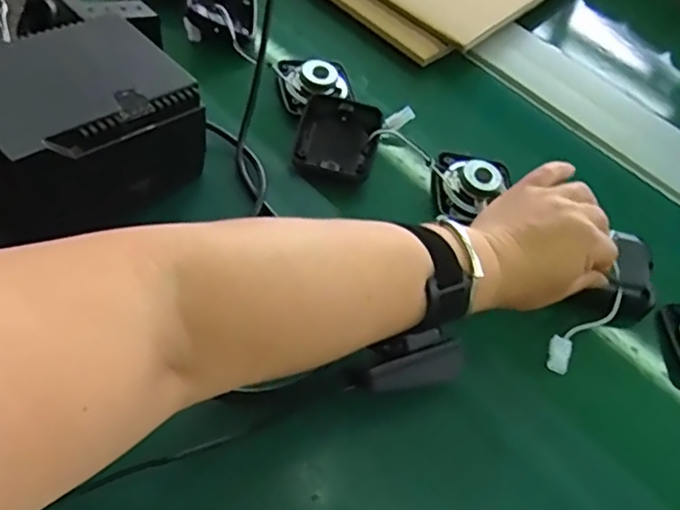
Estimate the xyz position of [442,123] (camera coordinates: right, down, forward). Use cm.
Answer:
(10.4, -13.3, 63.0)

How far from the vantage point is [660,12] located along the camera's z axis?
0.78 meters

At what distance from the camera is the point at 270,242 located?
10.53 inches

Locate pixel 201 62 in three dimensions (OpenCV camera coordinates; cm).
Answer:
(-13.5, -18.9, 60.2)

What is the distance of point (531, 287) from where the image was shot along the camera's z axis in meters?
0.39

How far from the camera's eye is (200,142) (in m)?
0.46

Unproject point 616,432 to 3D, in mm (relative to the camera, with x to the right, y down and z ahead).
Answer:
(182, 117, 409)

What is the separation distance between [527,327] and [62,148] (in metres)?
0.32

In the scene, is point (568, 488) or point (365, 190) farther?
point (365, 190)

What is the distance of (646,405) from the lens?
410mm

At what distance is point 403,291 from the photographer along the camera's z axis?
0.32 m

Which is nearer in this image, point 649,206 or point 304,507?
point 304,507

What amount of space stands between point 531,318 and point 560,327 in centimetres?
2.3

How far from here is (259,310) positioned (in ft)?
0.86

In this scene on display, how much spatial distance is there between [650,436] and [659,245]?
0.50 meters

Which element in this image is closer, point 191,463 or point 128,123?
point 191,463

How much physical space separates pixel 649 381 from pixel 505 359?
9.4cm

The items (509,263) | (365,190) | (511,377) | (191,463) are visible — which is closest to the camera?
(191,463)

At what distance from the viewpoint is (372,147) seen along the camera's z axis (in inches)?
20.22

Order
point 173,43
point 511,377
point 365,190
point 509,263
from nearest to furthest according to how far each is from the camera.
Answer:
point 509,263, point 511,377, point 365,190, point 173,43

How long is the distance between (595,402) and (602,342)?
0.134 feet

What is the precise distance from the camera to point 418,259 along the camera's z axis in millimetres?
335

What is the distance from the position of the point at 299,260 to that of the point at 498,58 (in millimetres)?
497
